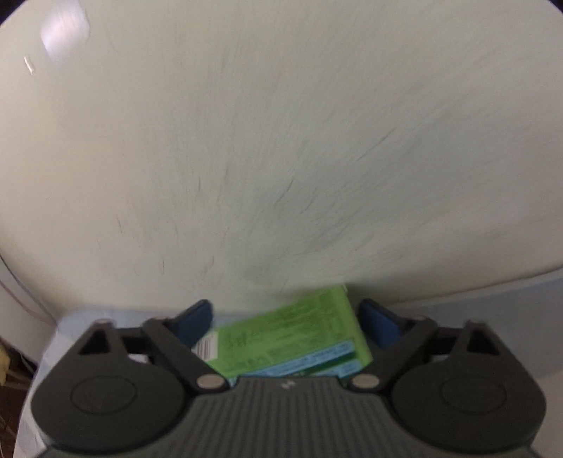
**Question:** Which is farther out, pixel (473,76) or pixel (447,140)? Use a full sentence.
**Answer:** Out of pixel (473,76) and pixel (447,140), the one further from the camera is pixel (447,140).

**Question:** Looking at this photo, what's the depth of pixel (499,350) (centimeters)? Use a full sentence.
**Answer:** The camera depth at pixel (499,350) is 5.9 cm.

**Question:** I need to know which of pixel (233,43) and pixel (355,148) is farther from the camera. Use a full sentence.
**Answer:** Depth comparison of pixel (233,43) and pixel (355,148): the farther is pixel (355,148).

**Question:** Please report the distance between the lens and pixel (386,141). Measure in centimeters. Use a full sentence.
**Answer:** The camera sees pixel (386,141) at a depth of 8.8 cm.

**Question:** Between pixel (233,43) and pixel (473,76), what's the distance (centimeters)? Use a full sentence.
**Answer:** The estimated distance from pixel (473,76) to pixel (233,43) is 8.4 cm.

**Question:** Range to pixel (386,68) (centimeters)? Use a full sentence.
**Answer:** In camera coordinates, pixel (386,68) has a depth of 6.9 cm.

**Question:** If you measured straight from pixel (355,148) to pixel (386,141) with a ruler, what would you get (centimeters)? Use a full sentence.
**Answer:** Measured point to point, pixel (355,148) and pixel (386,141) are 1.2 cm apart.

